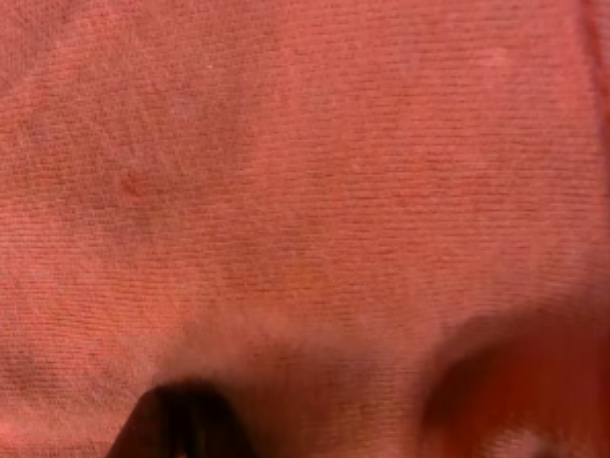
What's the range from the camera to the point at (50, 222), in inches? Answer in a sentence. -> The estimated depth of the point at (50, 222) from the camera is 3.3 in.
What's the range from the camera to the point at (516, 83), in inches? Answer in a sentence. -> The estimated depth of the point at (516, 83) from the camera is 3.2 in.
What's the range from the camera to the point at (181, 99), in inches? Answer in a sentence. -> The estimated depth of the point at (181, 99) from the camera is 3.1 in.
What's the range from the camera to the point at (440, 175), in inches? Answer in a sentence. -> The estimated depth of the point at (440, 175) from the camera is 3.3 in.
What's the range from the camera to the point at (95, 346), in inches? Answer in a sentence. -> The estimated depth of the point at (95, 346) from the camera is 3.6 in.
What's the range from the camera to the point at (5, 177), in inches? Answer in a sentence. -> The estimated depth of the point at (5, 177) from the camera is 3.3 in.
